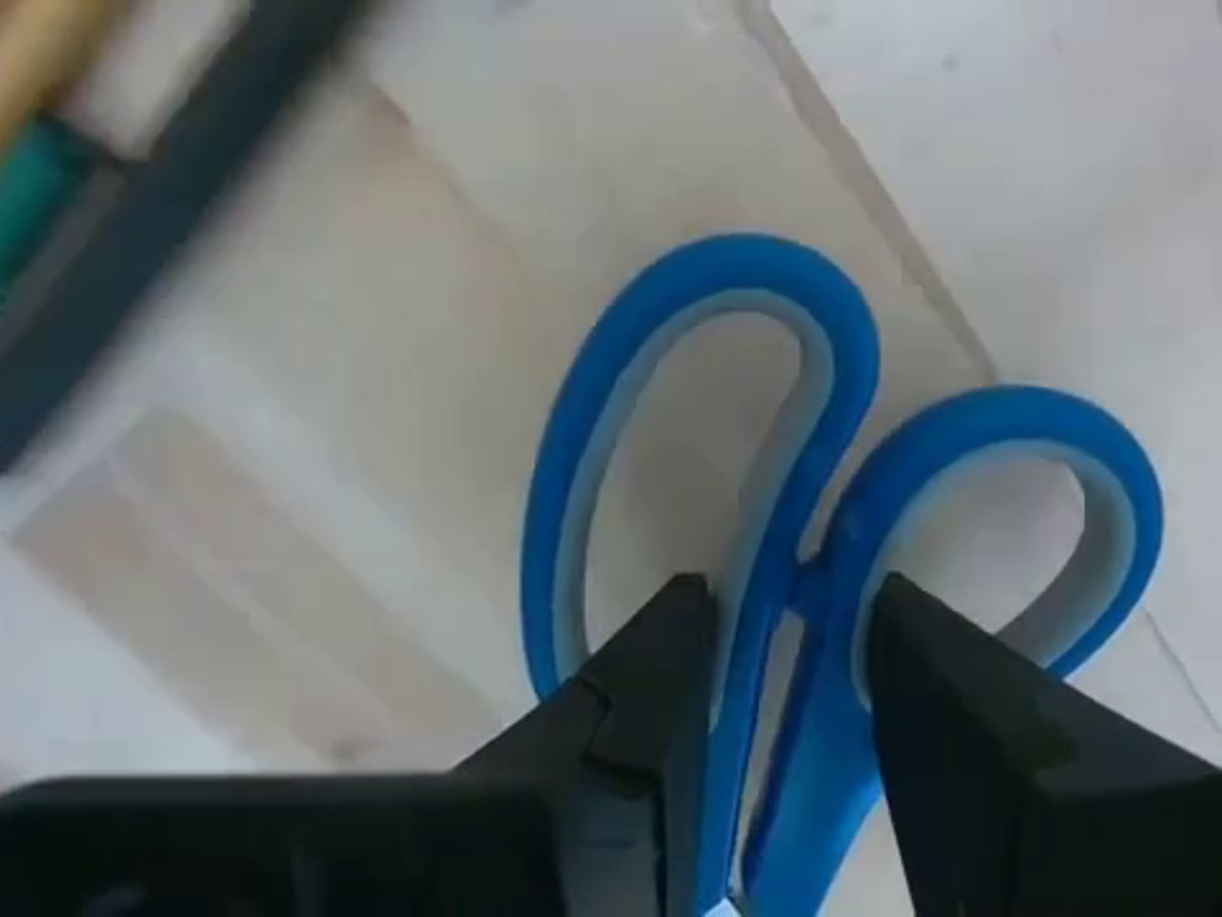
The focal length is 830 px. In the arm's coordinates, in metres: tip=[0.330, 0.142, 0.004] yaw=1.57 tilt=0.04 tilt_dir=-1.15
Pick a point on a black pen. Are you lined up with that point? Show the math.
Black pen: at (266, 64)
Going straight down, the gripper lands at: (777, 604)
Error right in the picture ≈ -0.064 m
Error up in the picture ≈ 0.065 m
Picture right, in the arm's axes = (cos(yaw), sin(yaw)) = (cos(1.57), sin(1.57)) = (0.001, 1.000)
Picture up, in the arm's axes = (-sin(yaw), cos(yaw)) = (-1.000, 0.001)
Move = error right × picture right + error up × picture up = -0.064 × (0.001, 1.000) + 0.065 × (-1.000, 0.001) = (-0.065, -0.064) m
Target = tip + move = (0.330, 0.142) + (-0.065, -0.064) = (0.265, 0.078) m
Distance to move = √((-0.065)² + (-0.064)²) = 0.091 m
Lined up (within 0.02 m)? 0.091 ≥ 0.02, so no
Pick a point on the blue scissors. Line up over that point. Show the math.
Blue scissors: at (724, 276)
Going straight down, the gripper lands at: (777, 604)
Error right in the picture ≈ -0.007 m
Error up in the picture ≈ 0.043 m
Picture right, in the arm's axes = (cos(yaw), sin(yaw)) = (cos(1.57), sin(1.57)) = (0.001, 1.000)
Picture up, in the arm's axes = (-sin(yaw), cos(yaw)) = (-1.000, 0.001)
Move = error right × picture right + error up × picture up = -0.007 × (0.001, 1.000) + 0.043 × (-1.000, 0.001) = (-0.043, -0.007) m
Target = tip + move = (0.330, 0.142) + (-0.043, -0.007) = (0.287, 0.135) m
Distance to move = √((-0.043)² + (-0.007)²) = 0.044 m
Lined up to begin with (within 0.02 m)? 0.044 ≥ 0.02, so no
